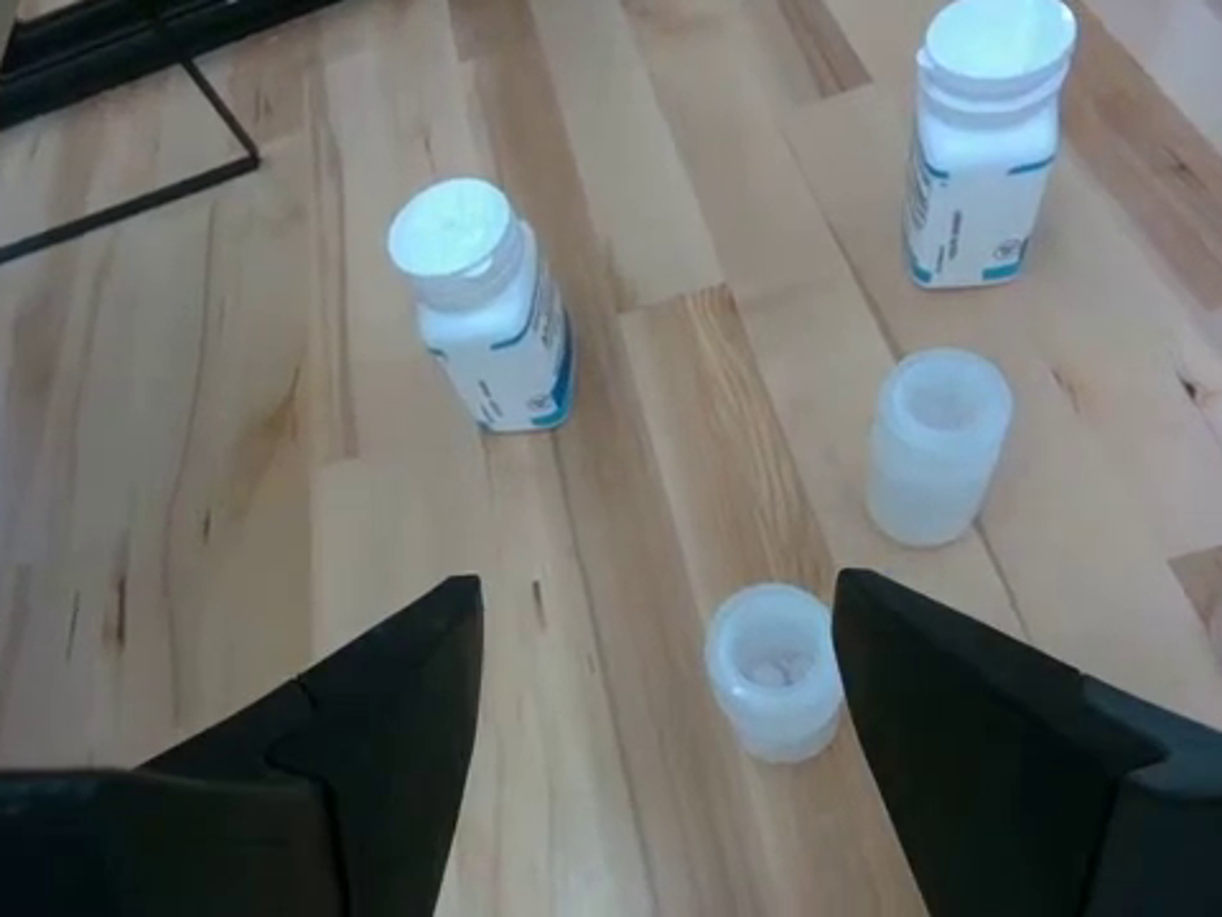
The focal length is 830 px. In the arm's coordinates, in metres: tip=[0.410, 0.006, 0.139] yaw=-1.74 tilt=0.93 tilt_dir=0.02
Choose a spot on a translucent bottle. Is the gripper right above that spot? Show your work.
Translucent bottle: at (780, 668)
Spot straight below the gripper: (748, 804)
Gap right in the image ≈ 0.014 m
Gap up in the image ≈ 0.019 m
Image right, in the arm's axes = (cos(yaw), sin(yaw)) = (cos(-1.74), sin(-1.74)) = (-0.168, -0.986)
Image up, in the arm's axes = (-sin(yaw), cos(yaw)) = (0.986, -0.168)
Move = gap right × image right + gap up × image up = 0.014 × (-0.168, -0.986) + 0.019 × (0.986, -0.168) = (0.016, -0.017) m
Goal = tip + move = (0.410, 0.006) + (0.016, -0.017) = (0.426, -0.011) m
Length of the move = √(0.016² + (-0.017)²) = 0.023 m
Lined up (within 0.02 m)? 0.023 ≥ 0.02, so no
